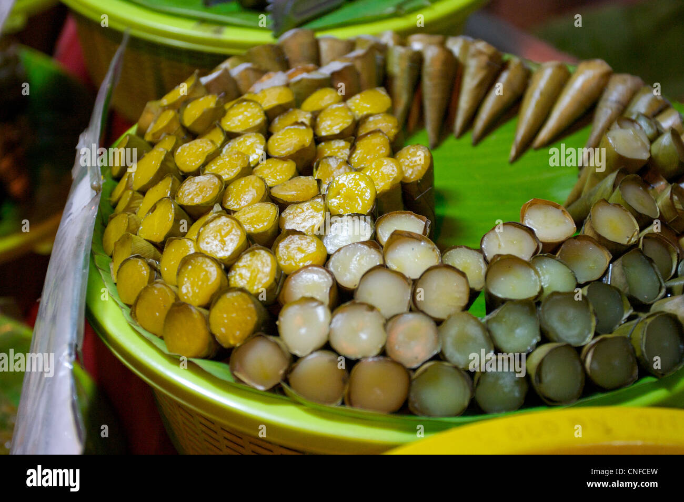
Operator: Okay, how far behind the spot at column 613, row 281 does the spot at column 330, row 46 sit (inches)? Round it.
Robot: 8 in behind.
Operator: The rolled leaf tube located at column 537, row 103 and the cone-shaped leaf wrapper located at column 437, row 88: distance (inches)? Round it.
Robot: Straight line: 4 in.
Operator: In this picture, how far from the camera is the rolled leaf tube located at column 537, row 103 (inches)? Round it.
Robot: About 30 in.
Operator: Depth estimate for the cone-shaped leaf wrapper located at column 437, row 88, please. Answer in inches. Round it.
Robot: 31 in.
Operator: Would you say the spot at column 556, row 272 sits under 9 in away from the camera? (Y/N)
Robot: N
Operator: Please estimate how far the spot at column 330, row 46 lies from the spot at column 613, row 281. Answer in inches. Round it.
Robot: Looks like 14 in.
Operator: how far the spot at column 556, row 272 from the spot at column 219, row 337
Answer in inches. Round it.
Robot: About 10 in.
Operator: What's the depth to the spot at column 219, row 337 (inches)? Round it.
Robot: Looks like 22 in.
